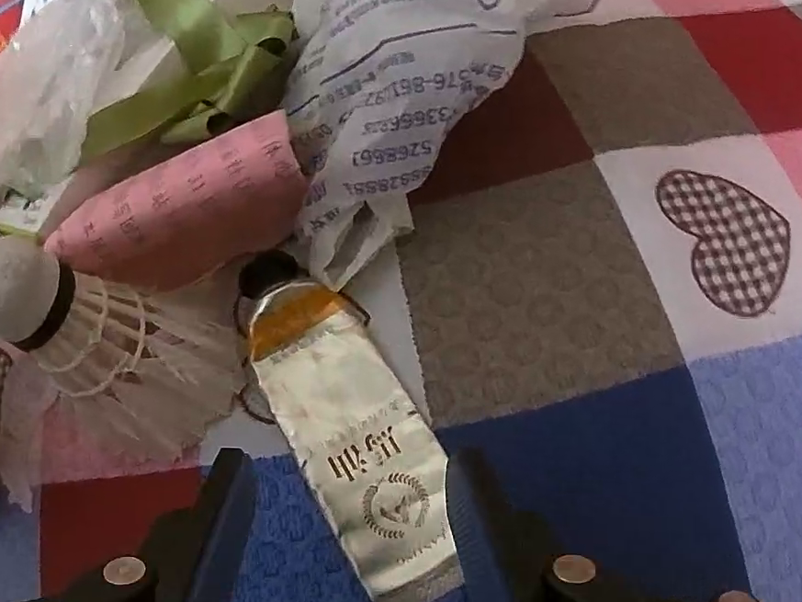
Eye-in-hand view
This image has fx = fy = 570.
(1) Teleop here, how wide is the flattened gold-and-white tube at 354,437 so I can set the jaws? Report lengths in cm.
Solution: 3.7 centimeters.
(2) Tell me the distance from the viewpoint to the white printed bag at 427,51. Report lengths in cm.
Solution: 13.8 centimeters.
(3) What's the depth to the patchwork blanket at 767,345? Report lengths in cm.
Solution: 13.3 centimeters.
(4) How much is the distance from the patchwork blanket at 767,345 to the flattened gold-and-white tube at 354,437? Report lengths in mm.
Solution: 125 millimeters.
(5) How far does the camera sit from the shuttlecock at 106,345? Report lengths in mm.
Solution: 142 millimeters.
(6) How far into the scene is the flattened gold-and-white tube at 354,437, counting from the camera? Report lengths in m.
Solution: 0.158 meters.
